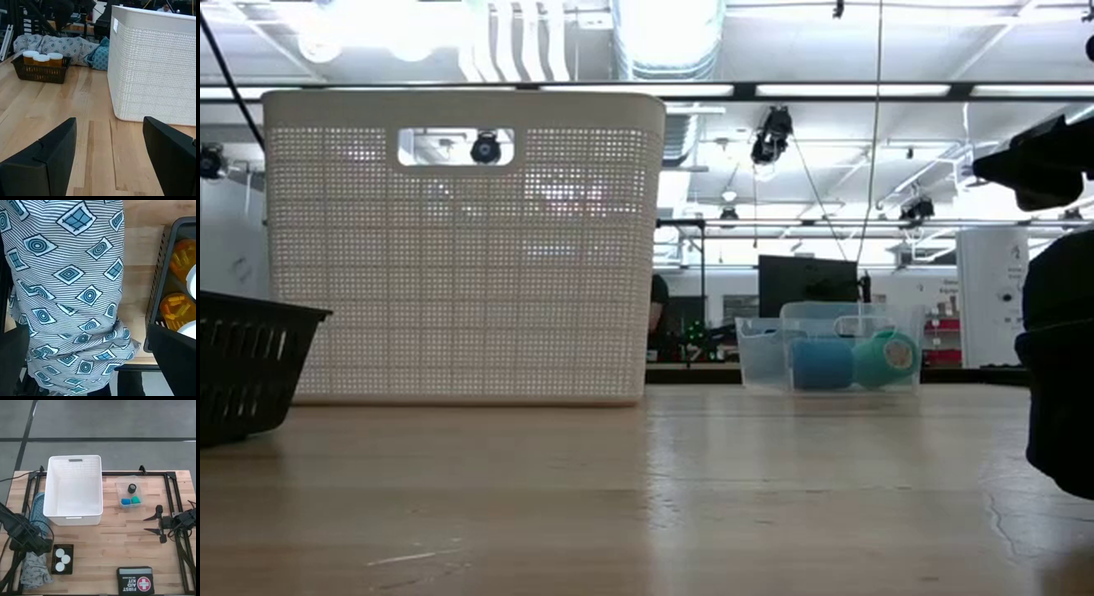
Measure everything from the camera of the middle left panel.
What's the depth of the patterned cloth near <72, 281> in this frame? Round it. About 0.13 m
how much do i slide the jaws over and up or down so they're lined up on the patterned cloth near <72, 281>
Round it. 0.01 m left and 0.02 m up
